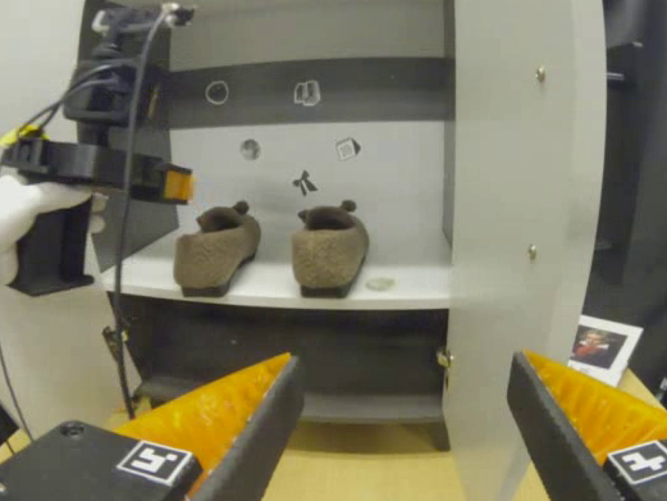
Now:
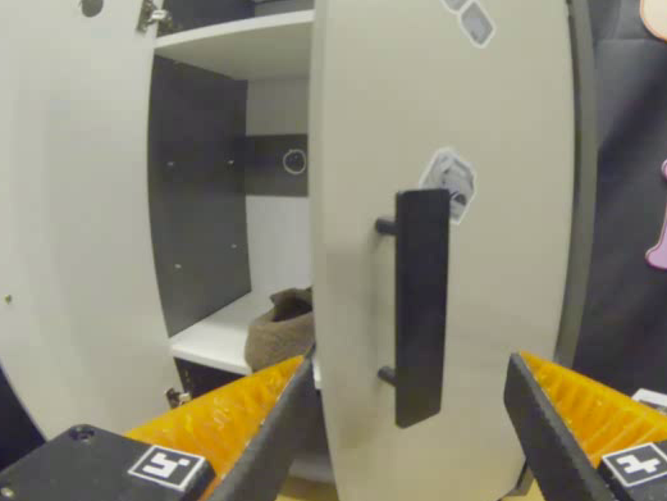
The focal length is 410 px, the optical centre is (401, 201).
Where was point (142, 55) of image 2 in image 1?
out of view
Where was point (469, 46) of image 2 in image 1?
moved
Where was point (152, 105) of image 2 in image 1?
[82, 43]
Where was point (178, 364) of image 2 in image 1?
[110, 297]
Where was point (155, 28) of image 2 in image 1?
out of view
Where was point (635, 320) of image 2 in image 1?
hidden
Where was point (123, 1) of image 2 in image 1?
out of view
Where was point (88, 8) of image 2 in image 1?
out of view
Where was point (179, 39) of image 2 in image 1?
out of view
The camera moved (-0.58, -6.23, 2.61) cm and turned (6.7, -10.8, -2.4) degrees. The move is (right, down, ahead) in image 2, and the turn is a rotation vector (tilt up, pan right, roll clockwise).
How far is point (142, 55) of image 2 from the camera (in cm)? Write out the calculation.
In image 1: out of view, so can't triangulate
Estimated depth: about 40.1 cm
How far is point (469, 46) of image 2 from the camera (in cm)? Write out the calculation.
In image 1: it moved, so can't triangulate
Estimated depth: about 26.3 cm
